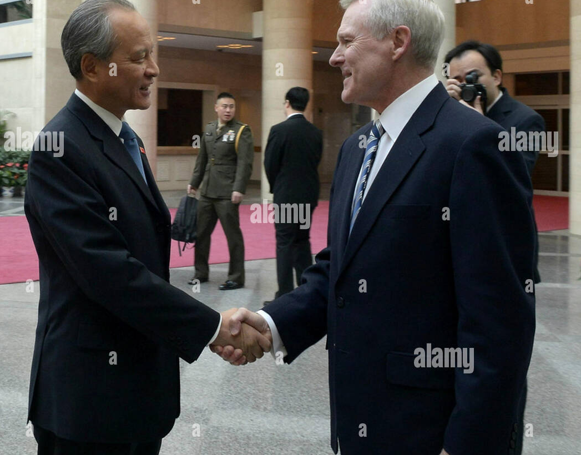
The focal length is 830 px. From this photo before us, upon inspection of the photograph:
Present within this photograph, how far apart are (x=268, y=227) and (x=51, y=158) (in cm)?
1356

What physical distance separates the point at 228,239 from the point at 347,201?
6.85 metres

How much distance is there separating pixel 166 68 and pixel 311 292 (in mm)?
23760

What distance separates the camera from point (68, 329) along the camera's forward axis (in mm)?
2435

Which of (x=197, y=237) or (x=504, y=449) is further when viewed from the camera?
(x=197, y=237)

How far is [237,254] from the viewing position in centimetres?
931

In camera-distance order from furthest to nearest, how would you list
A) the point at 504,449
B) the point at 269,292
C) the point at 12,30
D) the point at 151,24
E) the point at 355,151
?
1. the point at 12,30
2. the point at 151,24
3. the point at 269,292
4. the point at 355,151
5. the point at 504,449

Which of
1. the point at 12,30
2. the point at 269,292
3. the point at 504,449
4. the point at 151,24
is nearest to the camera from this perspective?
the point at 504,449

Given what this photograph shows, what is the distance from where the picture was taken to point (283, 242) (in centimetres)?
840

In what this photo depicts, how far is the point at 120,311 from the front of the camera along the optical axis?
2373 mm

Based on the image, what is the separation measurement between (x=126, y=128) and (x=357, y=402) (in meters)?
1.17

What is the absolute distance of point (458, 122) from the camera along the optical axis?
2.27 m

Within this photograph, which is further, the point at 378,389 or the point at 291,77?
the point at 291,77

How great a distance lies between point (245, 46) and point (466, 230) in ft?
78.4

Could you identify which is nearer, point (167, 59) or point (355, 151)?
point (355, 151)

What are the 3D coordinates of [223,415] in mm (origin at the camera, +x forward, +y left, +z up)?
(4955, 405, -1136)

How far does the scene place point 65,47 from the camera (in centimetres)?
261

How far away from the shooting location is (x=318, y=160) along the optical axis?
28.6ft

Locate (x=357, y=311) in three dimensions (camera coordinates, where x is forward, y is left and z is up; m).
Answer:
(2.35, -0.19, -0.24)

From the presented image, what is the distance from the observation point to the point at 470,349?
2134 millimetres

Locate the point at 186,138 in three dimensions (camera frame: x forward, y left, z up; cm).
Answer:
(2645, 334, 285)

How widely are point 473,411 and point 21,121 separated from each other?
74.9ft

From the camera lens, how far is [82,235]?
233 cm
